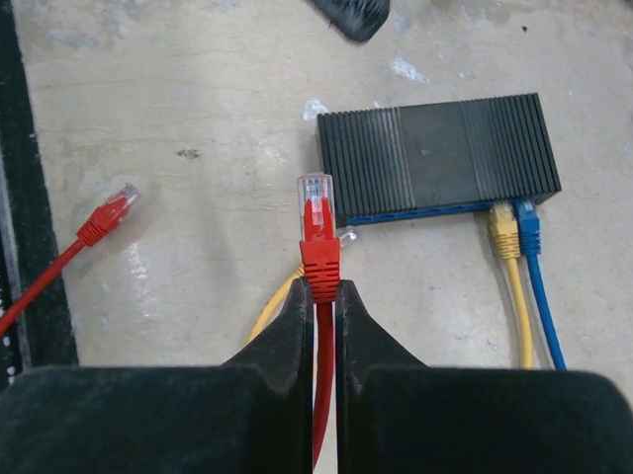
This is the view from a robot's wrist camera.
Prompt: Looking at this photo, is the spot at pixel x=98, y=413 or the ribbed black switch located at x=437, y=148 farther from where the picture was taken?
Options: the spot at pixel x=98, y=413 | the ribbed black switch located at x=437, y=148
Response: the ribbed black switch located at x=437, y=148

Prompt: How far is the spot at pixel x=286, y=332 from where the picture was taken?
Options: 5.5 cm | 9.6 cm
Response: 9.6 cm

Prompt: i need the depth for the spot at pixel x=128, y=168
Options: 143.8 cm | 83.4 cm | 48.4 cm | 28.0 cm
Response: 28.0 cm

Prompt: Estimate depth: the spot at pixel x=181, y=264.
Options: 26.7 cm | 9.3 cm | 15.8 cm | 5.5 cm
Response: 26.7 cm

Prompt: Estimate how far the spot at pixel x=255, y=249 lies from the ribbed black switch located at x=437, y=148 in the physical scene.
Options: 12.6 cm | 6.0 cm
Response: 12.6 cm

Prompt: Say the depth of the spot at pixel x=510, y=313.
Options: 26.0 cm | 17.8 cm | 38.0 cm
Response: 26.0 cm

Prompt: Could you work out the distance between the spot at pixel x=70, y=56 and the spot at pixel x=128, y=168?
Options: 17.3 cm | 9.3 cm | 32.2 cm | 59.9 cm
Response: 9.3 cm

